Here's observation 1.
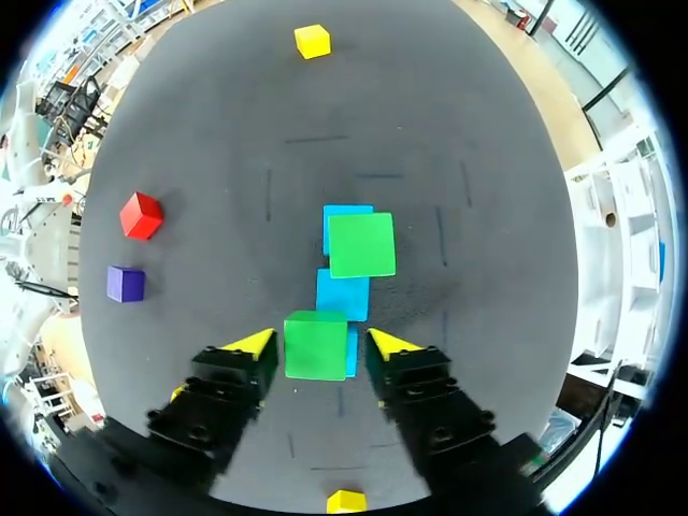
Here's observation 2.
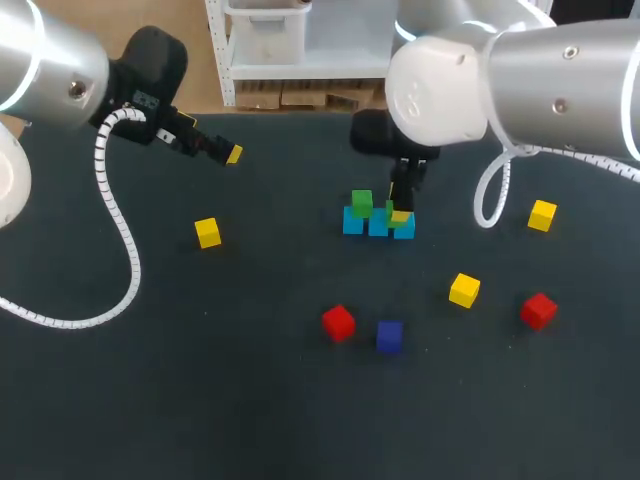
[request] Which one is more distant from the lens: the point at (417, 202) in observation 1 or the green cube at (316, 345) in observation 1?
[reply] the point at (417, 202) in observation 1
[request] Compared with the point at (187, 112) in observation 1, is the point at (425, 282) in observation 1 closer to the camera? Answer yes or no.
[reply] yes
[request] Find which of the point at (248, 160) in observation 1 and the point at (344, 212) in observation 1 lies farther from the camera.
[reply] the point at (248, 160) in observation 1
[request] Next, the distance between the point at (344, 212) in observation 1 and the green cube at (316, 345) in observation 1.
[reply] roughly 3.0 inches
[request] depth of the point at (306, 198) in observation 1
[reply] roughly 6.5 inches
